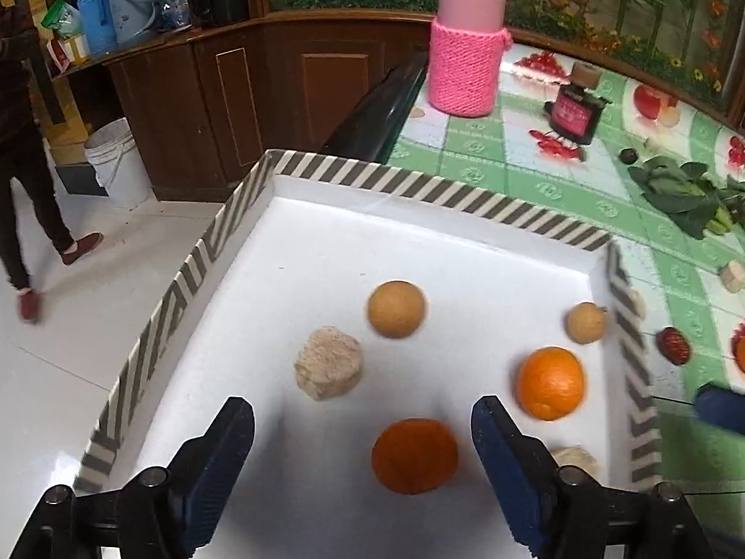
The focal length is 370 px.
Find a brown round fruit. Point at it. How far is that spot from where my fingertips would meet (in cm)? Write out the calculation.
Where the fingertips would meet: at (361, 400), depth ≈ 13.1 cm
Brown round fruit: at (397, 304), depth ≈ 16.2 cm
Ahead = object depth - fingertip depth = 16.2 - 13.1 = 3.1 cm
Right of the fingertips ≈ 1.6 cm
Down from the fingertips ≈ -3.5 cm
Distance = √(ahead² + right² + down²) = √(3.1² + 1.6² + (-3.5)²) = 4.9 cm
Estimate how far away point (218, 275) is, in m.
0.179
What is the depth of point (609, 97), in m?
0.379
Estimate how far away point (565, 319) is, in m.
0.189
